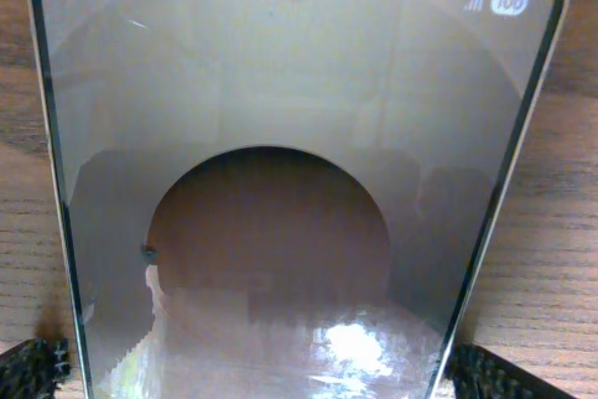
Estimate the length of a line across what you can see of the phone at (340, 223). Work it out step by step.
Actual size ≈ 8.7 cm
Opposite edges: (61, 223), (493, 223)
Size in the image = 493 - 61 = 432 px
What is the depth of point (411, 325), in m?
0.09
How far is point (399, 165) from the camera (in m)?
0.07
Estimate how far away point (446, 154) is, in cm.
7.4
